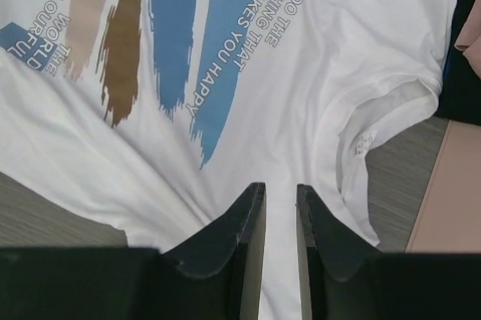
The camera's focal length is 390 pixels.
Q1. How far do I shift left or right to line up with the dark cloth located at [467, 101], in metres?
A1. 0.167m right

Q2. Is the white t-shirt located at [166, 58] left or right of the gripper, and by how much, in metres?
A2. 0.114m left

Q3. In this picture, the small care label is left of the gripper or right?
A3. Right

